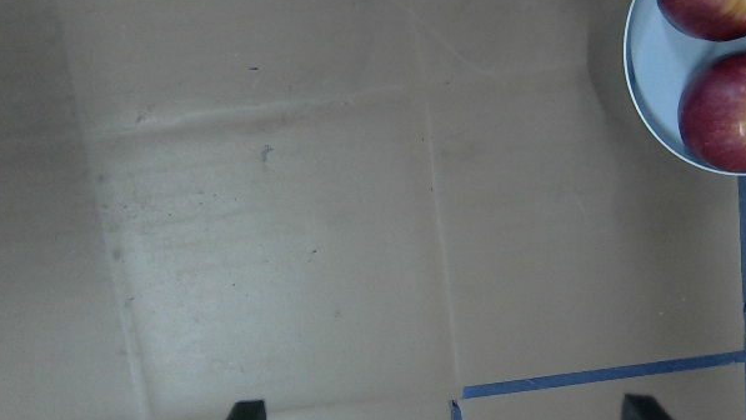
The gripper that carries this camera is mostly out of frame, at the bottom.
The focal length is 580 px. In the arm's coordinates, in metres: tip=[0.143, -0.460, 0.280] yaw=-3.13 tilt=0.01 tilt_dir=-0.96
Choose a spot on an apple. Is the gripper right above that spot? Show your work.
Apple: pixel (737, 101)
Spot straight below the gripper: (416, 247)
Gap right in the picture ≈ 0.202 m
Gap up in the picture ≈ 0.100 m
Picture right, in the arm's axes = (cos(yaw), sin(yaw)) = (cos(-3.13), sin(-3.13)) = (-1.000, -0.012)
Picture up, in the arm's axes = (-sin(yaw), cos(yaw)) = (0.012, -1.000)
Move = gap right · picture right + gap up · picture up = 0.202 · (-1.000, -0.012) + 0.100 · (0.012, -1.000) = (-0.201, -0.102) m
Target = tip + move = (0.143, -0.460) + (-0.201, -0.102) = (-0.058, -0.562) m
Length of the move = √((-0.201)² + (-0.102)²) = 0.225 m
Lined up (within 0.02 m)? 0.225 ≥ 0.02, so no
